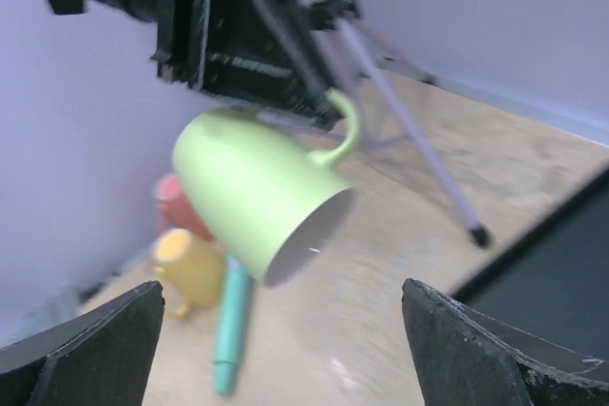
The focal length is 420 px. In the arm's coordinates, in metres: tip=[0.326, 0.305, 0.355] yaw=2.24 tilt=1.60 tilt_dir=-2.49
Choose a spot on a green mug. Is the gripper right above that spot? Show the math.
Green mug: at (271, 198)
Going straight down, the gripper lands: below the image
Error right in the image ~ -0.014 m
Error up in the image ~ 0.092 m
Image right, in the arm's axes = (cos(yaw), sin(yaw)) = (cos(2.24), sin(2.24)) = (-0.620, 0.784)
Image up, in the arm's axes = (-sin(yaw), cos(yaw)) = (-0.784, -0.620)
Move = error right * image right + error up * image up = -0.014 * (-0.620, 0.784) + 0.092 * (-0.784, -0.620) = (-0.063, -0.068) m
Target = tip + move = (0.326, 0.305) + (-0.063, -0.068) = (0.263, 0.237) m
Length of the move = sqrt((-0.063)**2 + (-0.068)**2) = 0.093 m
Lined up (within 0.02 m)? 0.093 >= 0.02, so no
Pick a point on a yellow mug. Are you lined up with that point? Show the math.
Yellow mug: at (189, 259)
Going straight down, the gripper lands: below the image
Error right in the image ~ -0.220 m
Error up in the image ~ 0.286 m
Image right, in the arm's axes = (cos(yaw), sin(yaw)) = (cos(2.24), sin(2.24)) = (-0.620, 0.784)
Image up, in the arm's axes = (-sin(yaw), cos(yaw)) = (-0.784, -0.620)
Move = error right * image right + error up * image up = -0.220 * (-0.620, 0.784) + 0.286 * (-0.784, -0.620) = (-0.088, -0.350) m
Target = tip + move = (0.326, 0.305) + (-0.088, -0.350) = (0.238, -0.045) m
Length of the move = sqrt((-0.088)**2 + (-0.350)**2) = 0.361 m
Lined up (within 0.02 m)? 0.361 >= 0.02, so no
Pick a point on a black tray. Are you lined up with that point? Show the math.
Black tray: at (585, 285)
Going straight down, the gripper lands: below the image
Error right in the image ~ 0.207 m
Error up in the image ~ 0.178 m
Image right, in the arm's axes = (cos(yaw), sin(yaw)) = (cos(2.24), sin(2.24)) = (-0.620, 0.784)
Image up, in the arm's axes = (-sin(yaw), cos(yaw)) = (-0.784, -0.620)
Move = error right * image right + error up * image up = 0.207 * (-0.620, 0.784) + 0.178 * (-0.784, -0.620) = (-0.268, 0.052) m
Target = tip + move = (0.326, 0.305) + (-0.268, 0.052) = (0.058, 0.357) m
Length of the move = sqrt((-0.268)**2 + 0.052**2) = 0.273 m
Lined up (within 0.02 m)? 0.273 >= 0.02, so no
